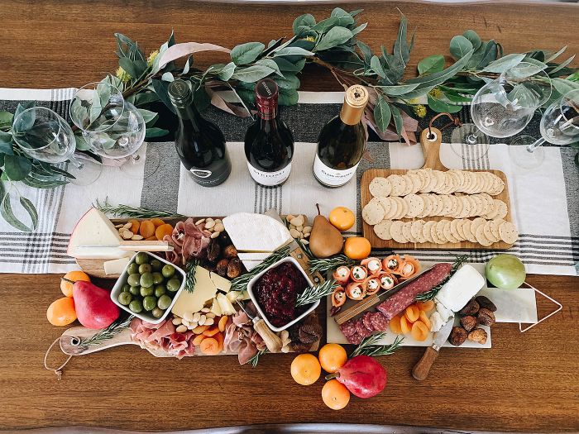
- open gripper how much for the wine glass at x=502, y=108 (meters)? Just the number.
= 0.093
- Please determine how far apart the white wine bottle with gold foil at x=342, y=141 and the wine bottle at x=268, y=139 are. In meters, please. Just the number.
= 0.112
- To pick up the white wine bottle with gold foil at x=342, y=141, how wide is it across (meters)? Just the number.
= 0.073
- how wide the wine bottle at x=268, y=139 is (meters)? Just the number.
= 0.073
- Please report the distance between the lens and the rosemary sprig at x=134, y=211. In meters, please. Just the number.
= 0.892
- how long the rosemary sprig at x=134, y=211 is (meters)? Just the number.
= 0.150
